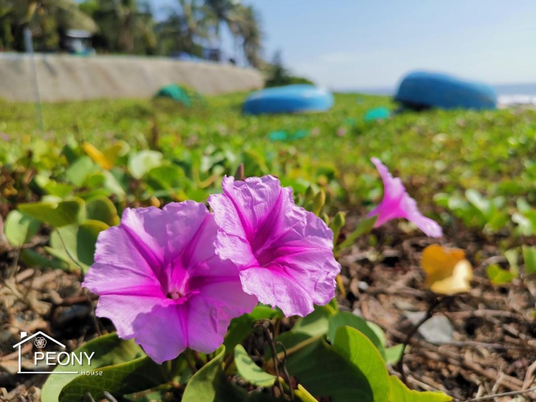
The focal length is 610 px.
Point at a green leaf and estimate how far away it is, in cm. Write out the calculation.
Pixel: (56, 211)
Edge pixels: (18, 210), (85, 212)
Apparent size = √((85 − 18)² + (212 − 210)²) = 67 px
True size ≈ 3.5 cm
Distance from the camera = focal length × true size / apparent size = 610 × 3.5 / 67 = 31.9 cm
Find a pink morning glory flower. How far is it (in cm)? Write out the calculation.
Pixel: (166, 279)
Edge pixels: (121, 219), (219, 344)
Apparent size = √((219 − 121)² + (344 − 219)²) = 159 px
True size ≈ 6.1 cm
Distance from the camera = focal length × true size / apparent size = 610 × 6.1 / 159 = 23.4 cm
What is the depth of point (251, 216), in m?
0.238
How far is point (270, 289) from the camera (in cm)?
22.3
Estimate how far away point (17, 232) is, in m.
0.355
